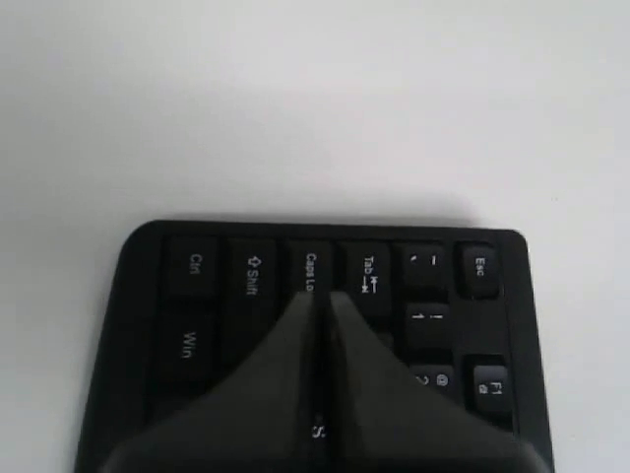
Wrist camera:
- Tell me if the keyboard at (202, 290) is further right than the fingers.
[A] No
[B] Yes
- A
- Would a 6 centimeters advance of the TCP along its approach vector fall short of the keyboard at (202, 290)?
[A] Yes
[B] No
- B
